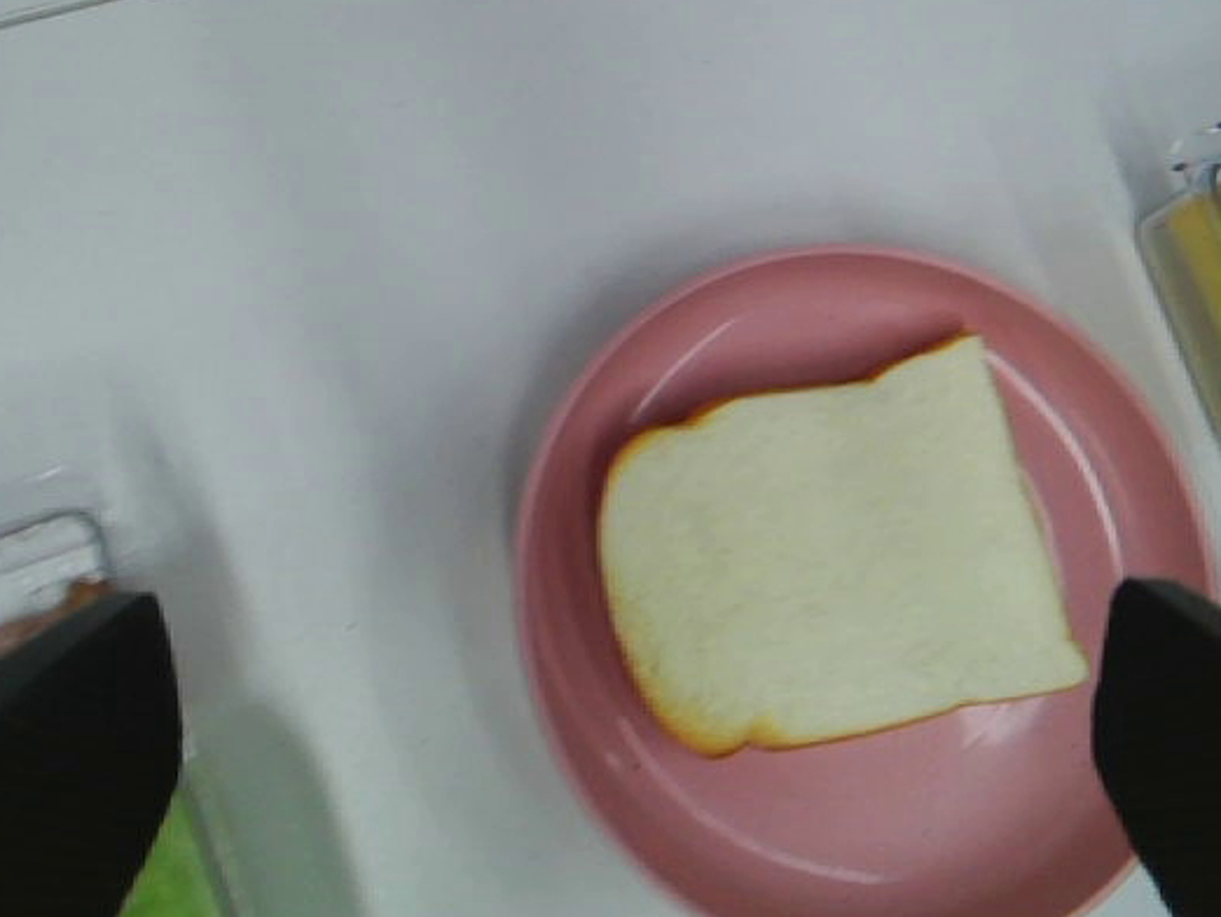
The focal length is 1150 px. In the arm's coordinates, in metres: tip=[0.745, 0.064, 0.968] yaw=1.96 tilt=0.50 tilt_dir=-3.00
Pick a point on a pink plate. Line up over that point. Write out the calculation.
Pink plate: at (946, 838)
Going straight down, the gripper lands at: (525, 565)
Error right in the image ≈ 0.128 m
Error up in the image ≈ -0.081 m
Image right, in the arm's axes = (cos(yaw), sin(yaw)) = (cos(1.96), sin(1.96)) = (-0.379, 0.925)
Image up, in the arm's axes = (-sin(yaw), cos(yaw)) = (-0.925, -0.379)
Move = error right * image right + error up * image up = 0.128 * (-0.379, 0.925) + (-0.081) * (-0.925, -0.379) = (0.026, 0.149) m
Target = tip + move = (0.745, 0.064) + (0.026, 0.149) = (0.771, 0.213) m
Distance to move = sqrt(0.026^2 + 0.149^2) = 0.151 m
Lined up before moving (within 0.02 m)? 0.151 >= 0.02, so no
